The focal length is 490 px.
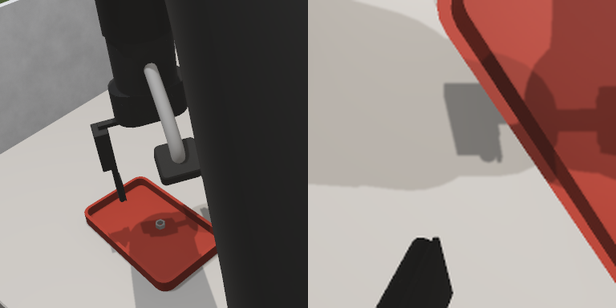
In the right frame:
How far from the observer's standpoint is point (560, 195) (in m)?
0.204

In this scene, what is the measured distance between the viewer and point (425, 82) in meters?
0.216

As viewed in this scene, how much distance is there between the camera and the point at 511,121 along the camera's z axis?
19.3 cm

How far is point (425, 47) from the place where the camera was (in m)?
0.207

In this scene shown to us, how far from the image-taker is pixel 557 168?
0.673 ft

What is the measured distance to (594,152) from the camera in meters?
0.206

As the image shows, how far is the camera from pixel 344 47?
0.218 meters
